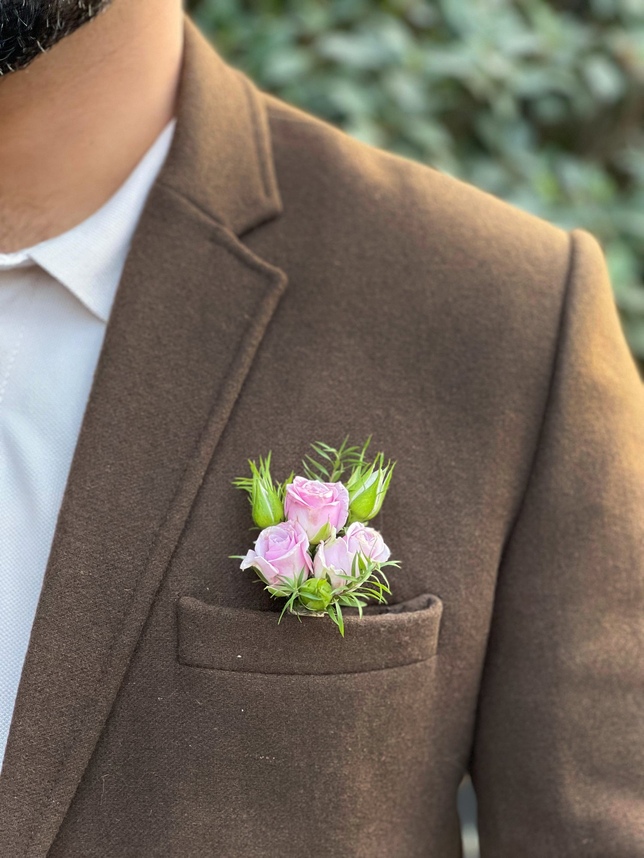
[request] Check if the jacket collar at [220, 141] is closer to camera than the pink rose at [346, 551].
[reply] no
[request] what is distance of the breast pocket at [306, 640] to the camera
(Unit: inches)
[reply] around 19.7 in
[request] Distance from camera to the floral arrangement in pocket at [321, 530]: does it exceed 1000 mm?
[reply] no
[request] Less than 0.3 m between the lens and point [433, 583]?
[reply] no
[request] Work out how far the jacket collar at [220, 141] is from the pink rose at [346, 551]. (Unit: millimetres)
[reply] around 207 mm
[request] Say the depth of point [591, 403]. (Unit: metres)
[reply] around 0.542 m
